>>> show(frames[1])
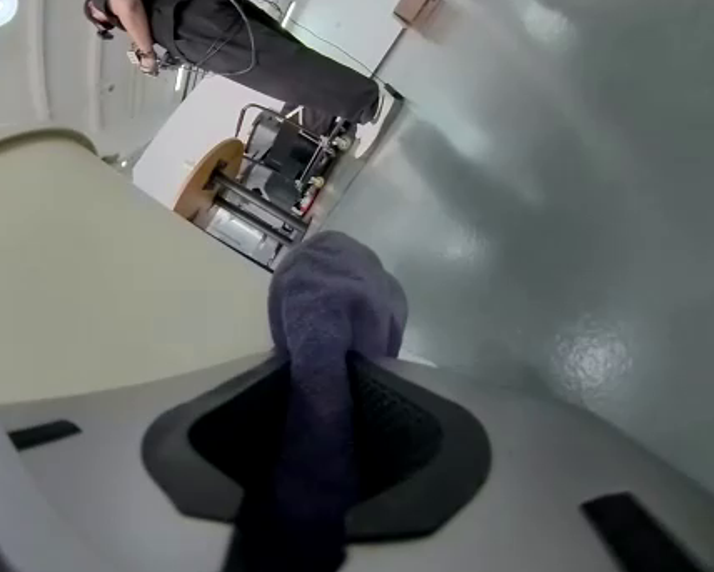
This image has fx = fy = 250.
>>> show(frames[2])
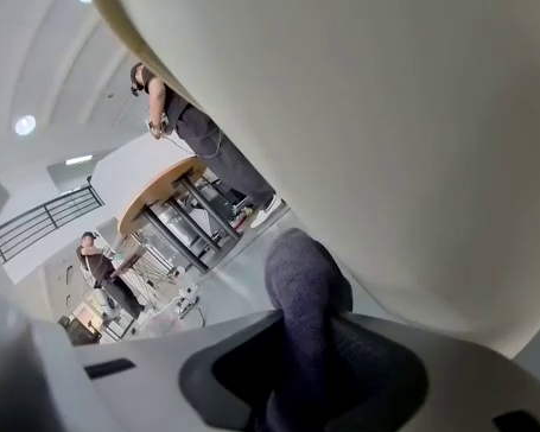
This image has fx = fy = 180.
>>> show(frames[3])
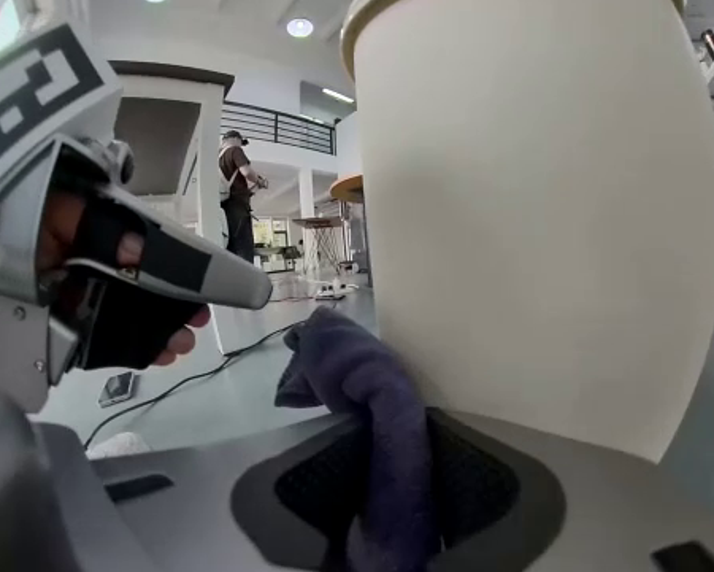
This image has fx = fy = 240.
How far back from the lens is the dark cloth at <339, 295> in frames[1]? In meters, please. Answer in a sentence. As far as I can tell, the dark cloth at <339, 295> in frames[1] is 0.11 m from the camera.
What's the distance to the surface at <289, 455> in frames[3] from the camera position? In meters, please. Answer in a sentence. The depth of the surface at <289, 455> in frames[3] is 0.06 m.
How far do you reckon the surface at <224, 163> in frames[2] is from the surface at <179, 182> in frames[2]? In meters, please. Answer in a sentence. Measured point to point, the surface at <224, 163> in frames[2] and the surface at <179, 182> in frames[2] are 0.60 m apart.
